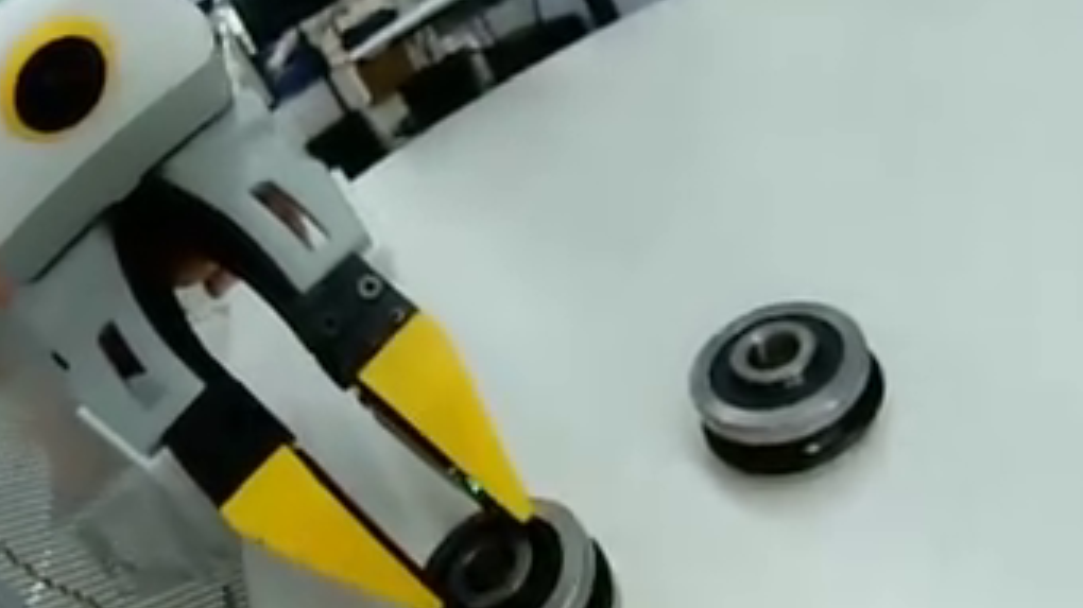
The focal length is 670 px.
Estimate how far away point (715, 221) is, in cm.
24.5
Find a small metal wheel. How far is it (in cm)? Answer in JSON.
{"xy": [788, 380], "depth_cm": 13.9}
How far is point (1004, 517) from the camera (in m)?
0.111
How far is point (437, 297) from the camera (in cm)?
29.6
